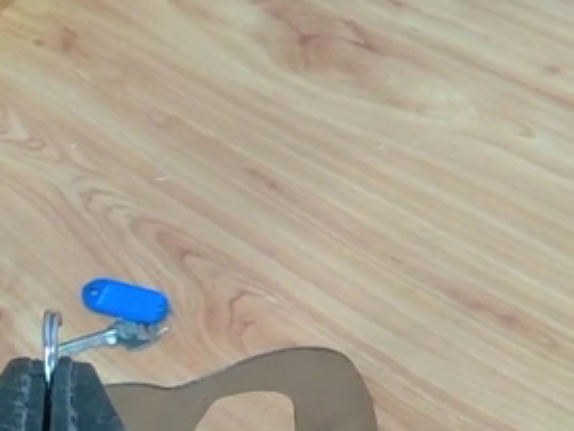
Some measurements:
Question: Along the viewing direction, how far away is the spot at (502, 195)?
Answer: 20.8 inches, roughly.

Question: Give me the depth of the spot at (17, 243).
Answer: 19.8 inches, roughly.

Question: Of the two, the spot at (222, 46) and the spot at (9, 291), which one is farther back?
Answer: The spot at (222, 46), by depth.

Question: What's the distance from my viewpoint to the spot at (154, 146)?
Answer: Somewhere near 21.6 inches.

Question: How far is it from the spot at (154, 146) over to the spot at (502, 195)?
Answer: Straight line: 7.7 inches.

